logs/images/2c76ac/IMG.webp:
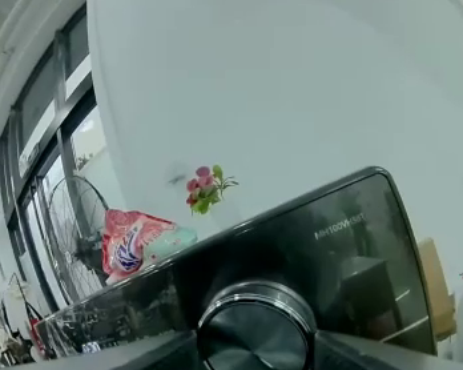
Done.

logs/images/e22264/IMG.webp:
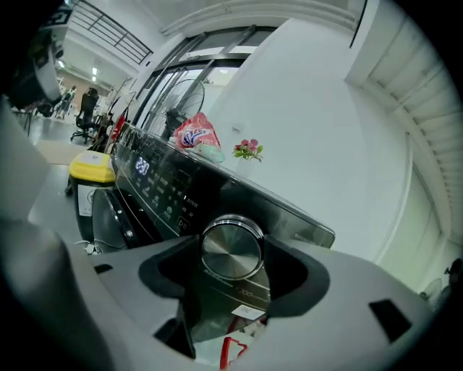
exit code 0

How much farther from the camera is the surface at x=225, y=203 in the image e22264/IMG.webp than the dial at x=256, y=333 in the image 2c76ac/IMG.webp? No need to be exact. 0.03 meters
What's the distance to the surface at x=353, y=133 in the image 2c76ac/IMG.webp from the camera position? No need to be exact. Approximately 0.77 meters
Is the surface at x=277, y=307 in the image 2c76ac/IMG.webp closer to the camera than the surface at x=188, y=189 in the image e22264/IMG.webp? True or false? True
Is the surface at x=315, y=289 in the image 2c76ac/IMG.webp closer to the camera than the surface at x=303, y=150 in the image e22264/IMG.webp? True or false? True
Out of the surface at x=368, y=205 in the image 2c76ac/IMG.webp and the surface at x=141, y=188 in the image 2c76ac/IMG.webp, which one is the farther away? The surface at x=141, y=188 in the image 2c76ac/IMG.webp
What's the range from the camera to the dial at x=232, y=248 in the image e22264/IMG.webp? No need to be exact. Approximately 0.09 meters
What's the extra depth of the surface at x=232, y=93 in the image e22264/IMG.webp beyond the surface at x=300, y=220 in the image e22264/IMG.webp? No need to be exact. Approximately 0.85 meters
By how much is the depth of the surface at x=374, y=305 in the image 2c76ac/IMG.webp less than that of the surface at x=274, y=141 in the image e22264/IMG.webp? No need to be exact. 0.75 meters
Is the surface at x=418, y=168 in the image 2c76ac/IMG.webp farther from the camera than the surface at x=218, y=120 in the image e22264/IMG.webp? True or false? False
